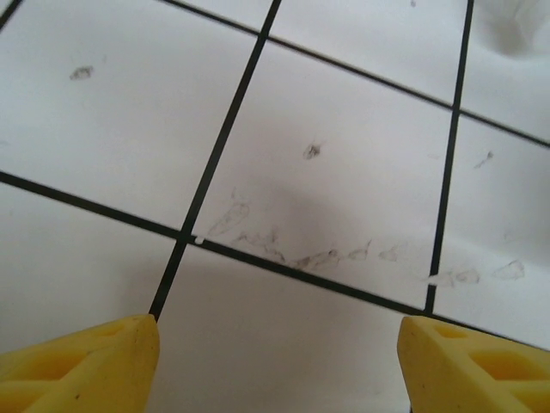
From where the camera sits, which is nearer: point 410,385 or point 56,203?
point 410,385

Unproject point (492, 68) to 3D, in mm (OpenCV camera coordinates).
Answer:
(115, -73, 176)

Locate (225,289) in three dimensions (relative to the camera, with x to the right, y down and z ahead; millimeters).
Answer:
(-17, 29, 123)

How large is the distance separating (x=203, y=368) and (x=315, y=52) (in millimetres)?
142

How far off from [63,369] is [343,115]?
13.5 centimetres

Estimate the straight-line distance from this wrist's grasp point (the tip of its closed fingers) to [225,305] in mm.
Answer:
33

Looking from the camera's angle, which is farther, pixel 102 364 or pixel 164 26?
pixel 164 26

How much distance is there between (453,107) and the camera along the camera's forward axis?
0.540ft

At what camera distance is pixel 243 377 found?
0.116 m

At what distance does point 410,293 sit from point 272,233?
6.0 cm

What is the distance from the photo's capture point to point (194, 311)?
0.119 metres

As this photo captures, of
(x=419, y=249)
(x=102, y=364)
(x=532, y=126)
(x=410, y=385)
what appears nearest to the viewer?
(x=102, y=364)

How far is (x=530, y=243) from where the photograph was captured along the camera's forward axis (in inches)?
5.92

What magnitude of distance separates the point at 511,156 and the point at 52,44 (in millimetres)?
211

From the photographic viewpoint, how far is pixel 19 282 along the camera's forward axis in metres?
0.112

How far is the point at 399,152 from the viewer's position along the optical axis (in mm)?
152

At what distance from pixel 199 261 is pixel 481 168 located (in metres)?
0.134

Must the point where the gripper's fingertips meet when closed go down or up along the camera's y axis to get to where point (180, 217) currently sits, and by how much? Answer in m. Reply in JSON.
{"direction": "up", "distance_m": 0.031}

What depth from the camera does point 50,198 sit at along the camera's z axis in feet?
0.399

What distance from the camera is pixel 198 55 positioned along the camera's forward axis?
0.148m

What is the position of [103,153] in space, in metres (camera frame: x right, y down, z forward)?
(-0.065, -0.021, 0.129)

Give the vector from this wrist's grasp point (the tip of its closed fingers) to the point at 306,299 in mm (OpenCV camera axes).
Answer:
(11, 0, 33)

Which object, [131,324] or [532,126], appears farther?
[532,126]

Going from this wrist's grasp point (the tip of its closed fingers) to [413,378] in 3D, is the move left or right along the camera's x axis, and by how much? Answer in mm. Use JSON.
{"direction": "right", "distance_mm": 34}

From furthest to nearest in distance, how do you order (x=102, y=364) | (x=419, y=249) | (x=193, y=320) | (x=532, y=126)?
(x=532, y=126) > (x=419, y=249) > (x=193, y=320) > (x=102, y=364)

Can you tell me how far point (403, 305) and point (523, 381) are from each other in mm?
74

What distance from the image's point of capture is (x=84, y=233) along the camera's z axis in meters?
0.120
